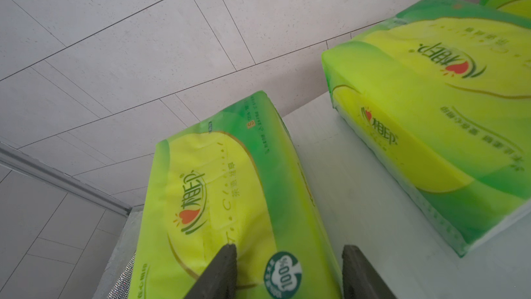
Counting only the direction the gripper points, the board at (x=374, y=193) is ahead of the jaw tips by 60 mm.
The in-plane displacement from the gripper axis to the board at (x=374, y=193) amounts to 61 mm right and 21 mm down.
